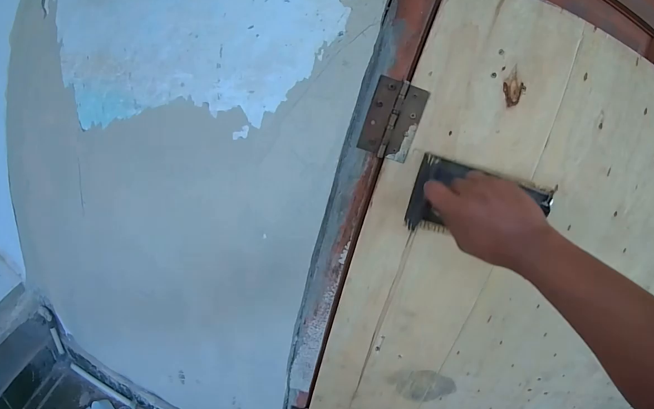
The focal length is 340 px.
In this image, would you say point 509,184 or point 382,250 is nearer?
point 509,184

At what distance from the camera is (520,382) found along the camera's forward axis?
1.542 feet

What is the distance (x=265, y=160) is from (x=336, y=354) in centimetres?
35.1

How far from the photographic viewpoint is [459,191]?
0.334m

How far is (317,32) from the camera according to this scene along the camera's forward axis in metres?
0.368

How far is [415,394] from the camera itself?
0.538m

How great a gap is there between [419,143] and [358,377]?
16.45 inches

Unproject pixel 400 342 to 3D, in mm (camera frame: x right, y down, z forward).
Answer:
(113, 222, 510)

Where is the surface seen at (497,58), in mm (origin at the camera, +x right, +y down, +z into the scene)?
(192, -179, 346)

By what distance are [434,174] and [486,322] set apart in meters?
0.250

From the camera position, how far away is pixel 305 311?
0.532 meters

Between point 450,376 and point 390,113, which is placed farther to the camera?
point 450,376

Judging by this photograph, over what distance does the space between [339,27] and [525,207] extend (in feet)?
0.937

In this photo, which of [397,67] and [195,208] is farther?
[195,208]

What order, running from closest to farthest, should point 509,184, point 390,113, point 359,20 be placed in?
point 509,184, point 359,20, point 390,113

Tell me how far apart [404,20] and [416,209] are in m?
0.235

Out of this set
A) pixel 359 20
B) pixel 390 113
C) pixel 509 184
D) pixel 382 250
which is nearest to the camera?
pixel 509 184

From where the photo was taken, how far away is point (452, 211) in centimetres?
33.6

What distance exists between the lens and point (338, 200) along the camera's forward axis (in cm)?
45.8

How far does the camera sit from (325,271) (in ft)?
1.636

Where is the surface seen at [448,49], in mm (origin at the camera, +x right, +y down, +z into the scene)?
(134, -188, 362)

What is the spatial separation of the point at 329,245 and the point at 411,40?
0.294 meters

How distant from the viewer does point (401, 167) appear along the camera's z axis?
422mm
